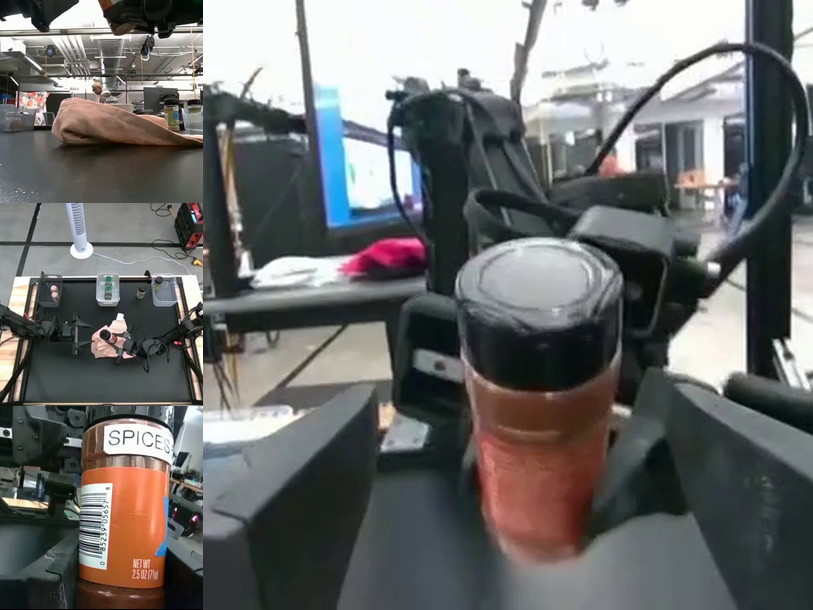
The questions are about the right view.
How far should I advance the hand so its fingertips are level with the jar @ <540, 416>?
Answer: 0.029 m
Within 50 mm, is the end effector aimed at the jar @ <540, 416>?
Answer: yep
